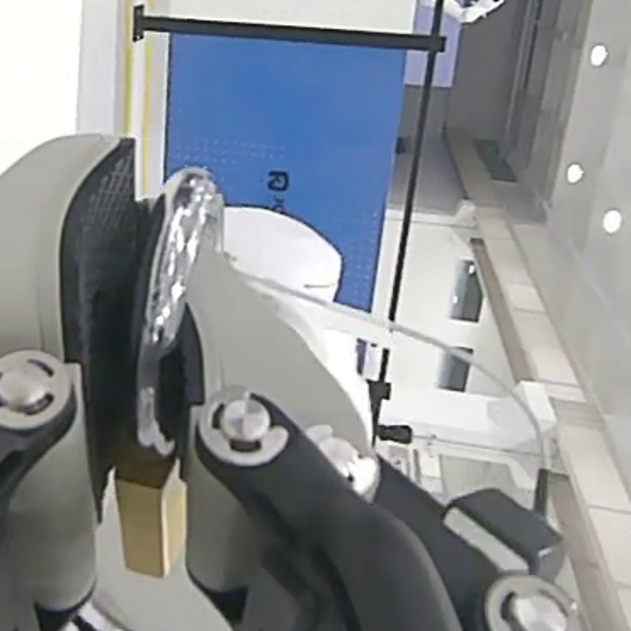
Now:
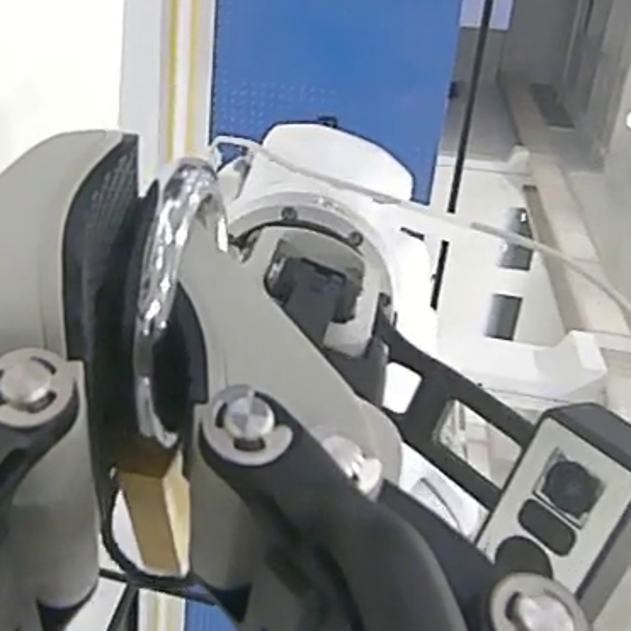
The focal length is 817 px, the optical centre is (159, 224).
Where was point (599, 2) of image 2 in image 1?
[537, 62]
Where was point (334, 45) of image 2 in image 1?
[285, 102]
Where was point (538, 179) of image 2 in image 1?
[484, 232]
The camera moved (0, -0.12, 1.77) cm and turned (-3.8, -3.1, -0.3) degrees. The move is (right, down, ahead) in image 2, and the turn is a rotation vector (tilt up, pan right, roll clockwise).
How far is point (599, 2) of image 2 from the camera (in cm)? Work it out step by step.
Same point in image 1: (537, 62)
Lens distortion: too large to triangulate
Depth by eye ≈ 654.4 cm
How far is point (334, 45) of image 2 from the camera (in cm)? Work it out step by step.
Same point in image 1: (285, 102)
Lens distortion: small
Corrected for the turn = (285, 102) rotated by (3.8, 3.1, 0.3) degrees = (333, 45)
Shift in x = 333 - 334 = -1 px, too small to triangulate
Depth by eye ≈ 342.2 cm
